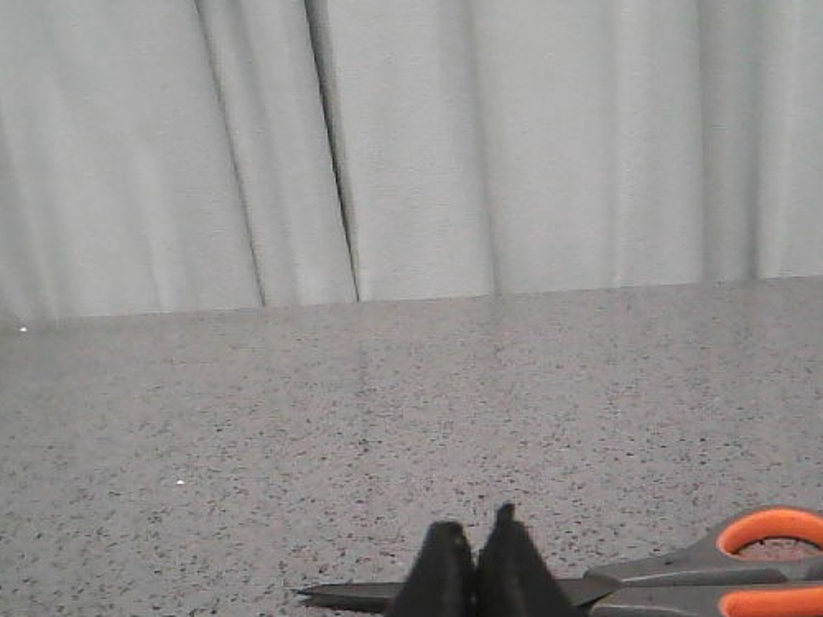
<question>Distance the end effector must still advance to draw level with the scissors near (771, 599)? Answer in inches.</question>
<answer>Around 4.3 in forward.</answer>
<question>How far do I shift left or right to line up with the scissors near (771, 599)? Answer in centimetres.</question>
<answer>It comes to 9.2 cm right.</answer>
